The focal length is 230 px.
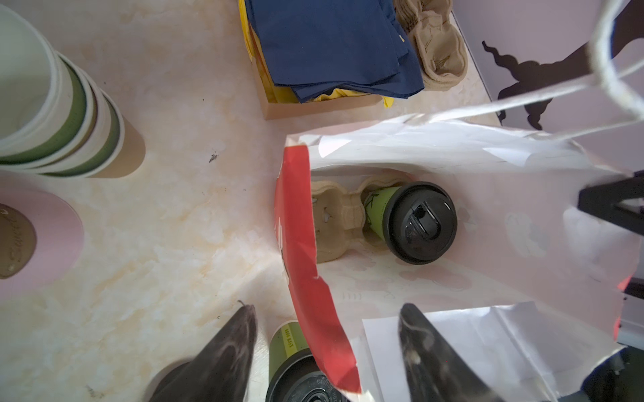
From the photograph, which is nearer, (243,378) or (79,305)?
(243,378)

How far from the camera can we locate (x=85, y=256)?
0.873 feet

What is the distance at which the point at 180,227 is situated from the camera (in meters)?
0.30

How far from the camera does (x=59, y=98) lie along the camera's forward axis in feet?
0.46

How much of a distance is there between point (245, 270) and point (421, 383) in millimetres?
291

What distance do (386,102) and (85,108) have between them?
0.35 meters

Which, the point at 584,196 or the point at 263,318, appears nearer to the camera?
the point at 584,196

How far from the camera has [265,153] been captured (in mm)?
343

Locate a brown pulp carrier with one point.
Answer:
[331, 225]

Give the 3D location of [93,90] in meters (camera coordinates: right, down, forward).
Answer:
(-0.185, -0.075, 0.179)

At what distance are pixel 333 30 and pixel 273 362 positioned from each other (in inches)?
16.89

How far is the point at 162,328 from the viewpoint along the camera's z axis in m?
0.29

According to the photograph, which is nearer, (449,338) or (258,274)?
(449,338)

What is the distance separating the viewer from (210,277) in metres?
0.31

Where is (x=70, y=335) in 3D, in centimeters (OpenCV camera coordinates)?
(-29.2, 15.5, 25.8)

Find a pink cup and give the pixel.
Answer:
(34,236)

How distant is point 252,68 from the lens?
332 millimetres

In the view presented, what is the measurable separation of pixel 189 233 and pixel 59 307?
14.7 centimetres

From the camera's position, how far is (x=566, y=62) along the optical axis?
444 mm
